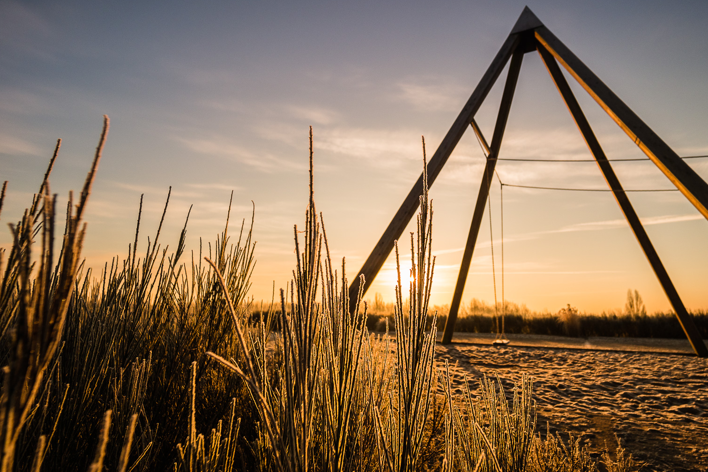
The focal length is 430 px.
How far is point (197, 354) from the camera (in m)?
2.402
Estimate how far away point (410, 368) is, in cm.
147.2
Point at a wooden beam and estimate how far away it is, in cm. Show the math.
Location: (623, 204)
Edges: (540, 44), (704, 355)
Span in pixels = √((704 − 540)² + (355 − 44)²) = 352 px
Actual span ≈ 370.0 cm
Depth = focal length × actual span / span in pixels = 430 × 370.0 / 352 = 452.0 cm
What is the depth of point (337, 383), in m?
1.507
